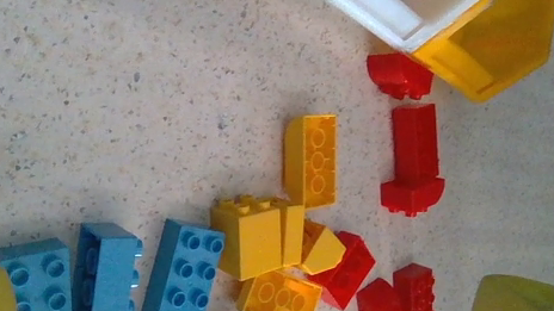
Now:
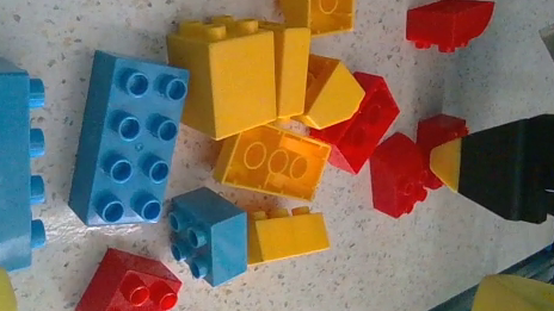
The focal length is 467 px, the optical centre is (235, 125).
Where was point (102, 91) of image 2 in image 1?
[170, 245]
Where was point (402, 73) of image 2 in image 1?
[380, 230]
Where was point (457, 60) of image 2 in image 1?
[426, 220]
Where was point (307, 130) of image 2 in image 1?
[304, 275]
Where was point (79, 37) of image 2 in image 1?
[157, 210]
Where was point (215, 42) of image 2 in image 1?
[242, 216]
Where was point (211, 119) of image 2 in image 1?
[238, 266]
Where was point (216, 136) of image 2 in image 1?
[240, 278]
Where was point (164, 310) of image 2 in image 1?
out of view
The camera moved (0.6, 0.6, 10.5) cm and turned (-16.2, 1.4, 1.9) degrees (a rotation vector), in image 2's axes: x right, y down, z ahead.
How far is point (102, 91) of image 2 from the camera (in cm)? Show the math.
Match in image 1: (170, 245)
Lens distortion: small
Without the rotation = (170, 245) rotated by (16.2, -1.4, -1.9) degrees = (162, 113)
Disparity in x = 162 - 102 = 60 px
Pixels from centre = 162 - 235 = -73 px
Depth = (focal length * move right - pixels from centre * move ahead) / disparity = (467 * 0.6 - (-73) * 10.5) / 60 = (280.2 - (-766.5)) / 60 = 1046.7 / 60 = 17.4 cm
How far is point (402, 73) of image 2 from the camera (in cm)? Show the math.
Match in image 1: (380, 230)
Lens distortion: small
Without the rotation = (380, 230) rotated by (16.2, -1.4, -1.9) degrees = (366, 91)
Disparity in x = 366 - 402 = -36 px
Pixels from centre = 366 - 235 = 131 px
Depth = (focal length * move right - pixels from centre * move ahead) / disparity = (467 * 0.6 - 131 * 10.5) / (-36) = (280.2 - 1375.5) / (-36) = -1095.3 / (-36) = 30.4 cm
